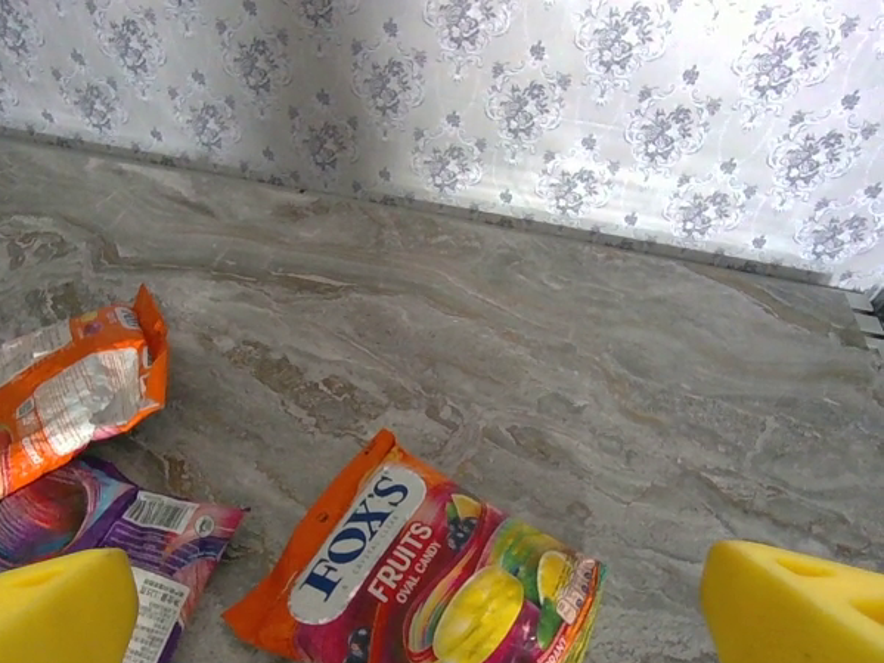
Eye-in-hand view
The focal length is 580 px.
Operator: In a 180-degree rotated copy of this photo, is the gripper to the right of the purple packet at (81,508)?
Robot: no
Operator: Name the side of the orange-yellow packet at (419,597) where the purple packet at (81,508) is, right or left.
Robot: left
